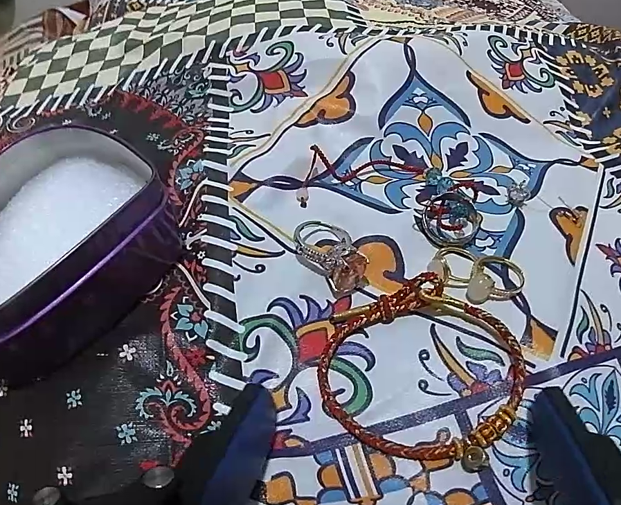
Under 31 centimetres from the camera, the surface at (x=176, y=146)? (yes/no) Yes
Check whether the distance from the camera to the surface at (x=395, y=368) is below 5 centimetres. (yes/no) No
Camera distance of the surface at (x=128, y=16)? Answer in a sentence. That's 27.0 centimetres.
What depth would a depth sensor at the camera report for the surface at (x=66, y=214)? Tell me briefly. Approximately 14.1 centimetres.
